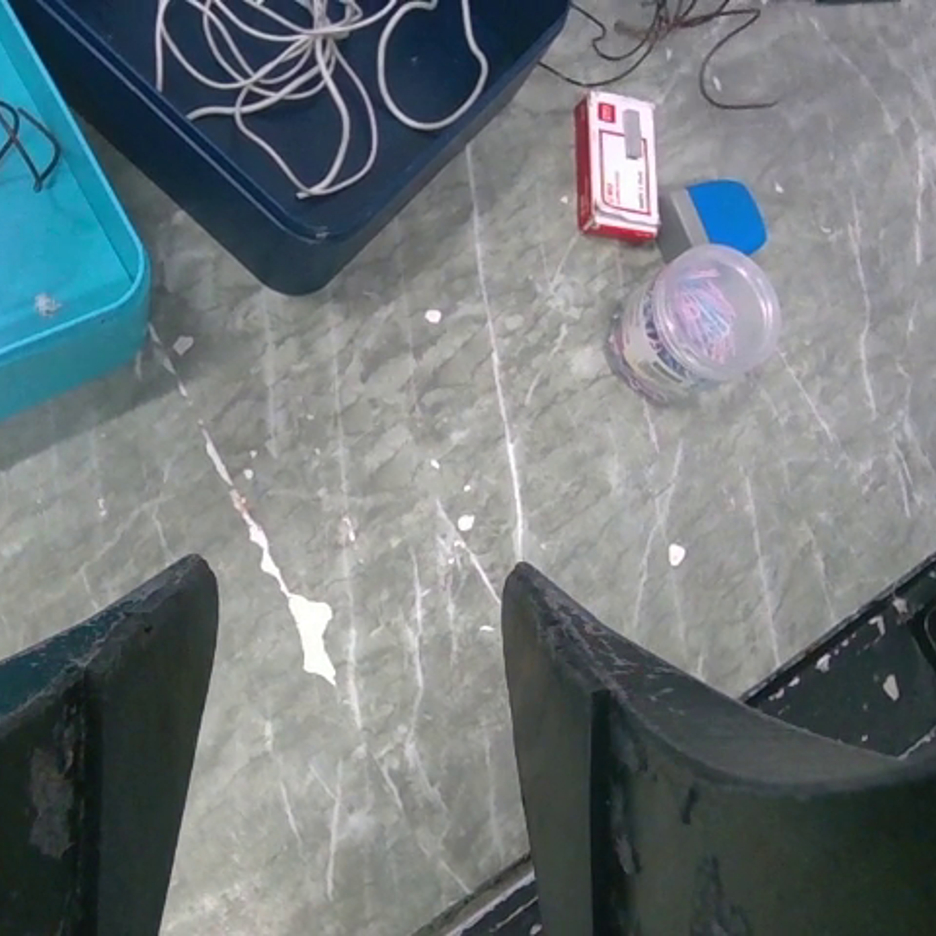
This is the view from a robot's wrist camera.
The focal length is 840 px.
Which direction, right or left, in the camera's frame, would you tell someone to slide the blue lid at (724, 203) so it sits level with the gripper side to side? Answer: left
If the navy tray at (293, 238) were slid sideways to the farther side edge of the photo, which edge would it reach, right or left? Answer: right
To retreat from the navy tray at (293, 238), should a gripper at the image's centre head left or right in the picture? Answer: right
